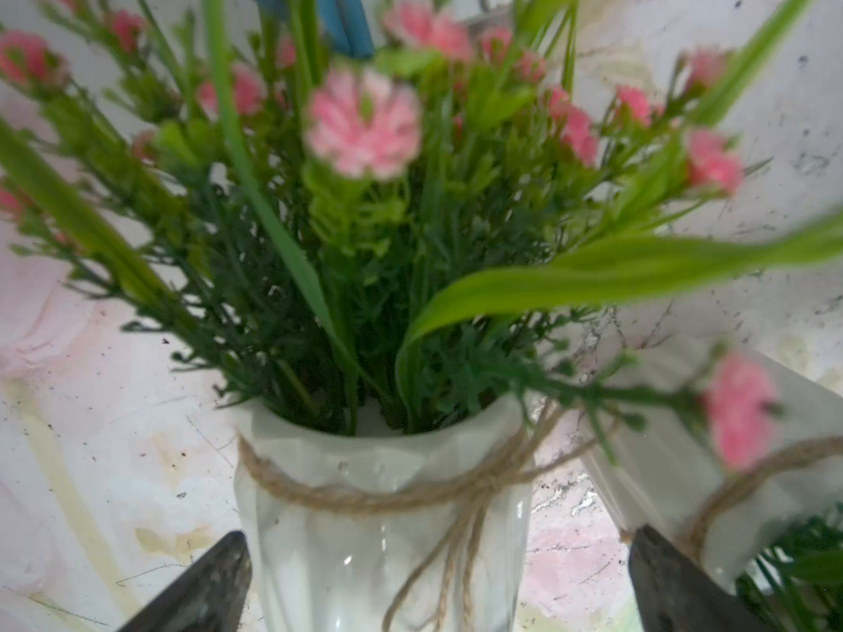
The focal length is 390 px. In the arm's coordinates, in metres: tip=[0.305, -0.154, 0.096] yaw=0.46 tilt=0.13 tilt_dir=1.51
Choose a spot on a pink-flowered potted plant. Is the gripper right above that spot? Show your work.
Pink-flowered potted plant: pixel (371, 536)
Going straight down, the gripper lands at: (429, 387)
Offset right in the image ≈ -0.015 m
Offset up in the image ≈ 0.012 m (as if seen from straight overhead; perspective puts the point's pixel below the landing spot)
Image right, in the arm's axes = (cos(yaw), sin(yaw)) = (cos(0.46), sin(0.46)) = (0.896, 0.444)
Image up, in the arm's axes = (-sin(yaw), cos(yaw)) = (-0.444, 0.896)
Move = offset right × image right + offset up × image up = -0.015 × (0.896, 0.444) + 0.012 × (-0.444, 0.896) = (-0.019, 0.004) m
New position = tip + move = (0.305, -0.154) + (-0.019, 0.004) = (0.286, -0.150) m
Length of the move = √((-0.019)² + 0.004²) = 0.019 m
Lined up (within 0.02 m)? 0.019 < 0.02, so yes
